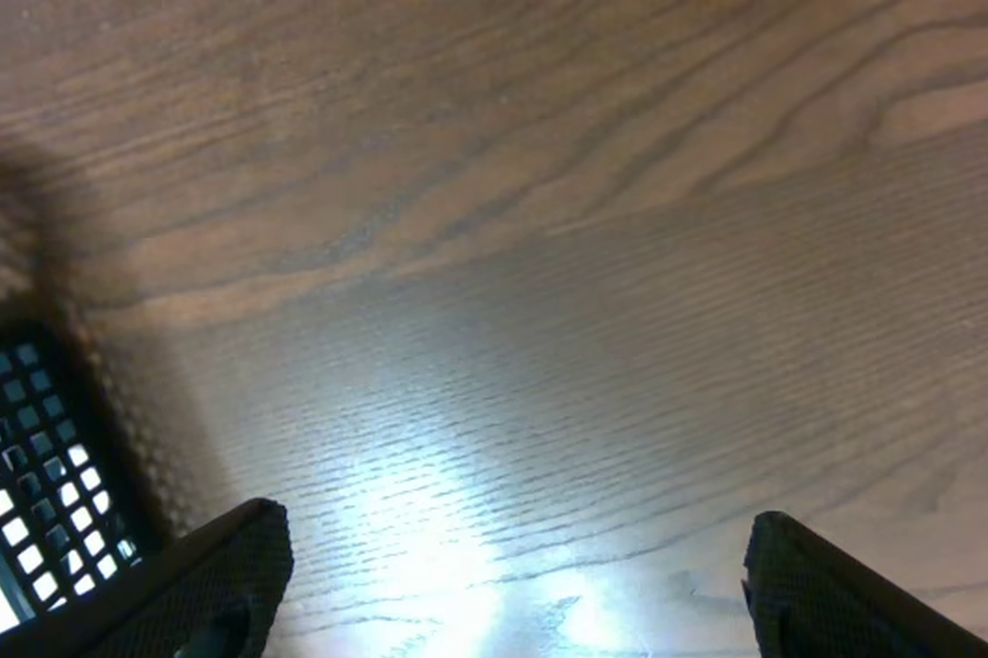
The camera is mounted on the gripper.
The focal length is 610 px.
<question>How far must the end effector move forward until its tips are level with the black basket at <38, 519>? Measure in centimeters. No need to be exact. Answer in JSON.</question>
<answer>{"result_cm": 11}</answer>
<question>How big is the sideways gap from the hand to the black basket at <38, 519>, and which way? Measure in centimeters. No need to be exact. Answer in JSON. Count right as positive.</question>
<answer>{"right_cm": -19}</answer>
